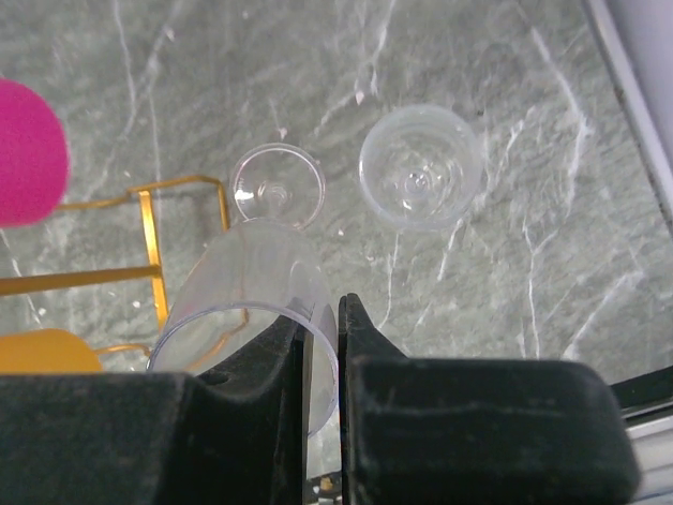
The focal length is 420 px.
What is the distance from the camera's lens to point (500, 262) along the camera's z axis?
1.204ft

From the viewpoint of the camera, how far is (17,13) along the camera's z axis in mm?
429

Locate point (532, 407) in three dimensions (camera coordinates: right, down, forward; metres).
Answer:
(0.015, 0.012, 0.032)

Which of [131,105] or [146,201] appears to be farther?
[131,105]

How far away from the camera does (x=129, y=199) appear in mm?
424

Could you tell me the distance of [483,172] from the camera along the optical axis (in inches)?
14.31

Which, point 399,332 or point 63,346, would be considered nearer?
point 63,346

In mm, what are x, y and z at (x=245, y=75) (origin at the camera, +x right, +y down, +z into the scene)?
(-85, -166, 394)

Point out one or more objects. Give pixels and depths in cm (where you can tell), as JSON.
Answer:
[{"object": "rack", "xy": [146, 231], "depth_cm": 37.5}, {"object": "clear wine glass", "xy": [244, 299]}]

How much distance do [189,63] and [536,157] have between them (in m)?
0.331

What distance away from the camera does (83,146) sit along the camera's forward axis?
0.429 metres

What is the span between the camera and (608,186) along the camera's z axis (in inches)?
13.65

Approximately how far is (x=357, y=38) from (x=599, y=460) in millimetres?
401

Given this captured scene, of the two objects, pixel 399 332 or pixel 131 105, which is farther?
pixel 131 105

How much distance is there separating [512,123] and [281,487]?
360mm

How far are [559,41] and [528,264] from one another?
0.623 feet

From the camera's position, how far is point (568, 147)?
1.148 feet

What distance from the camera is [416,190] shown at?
0.372 m
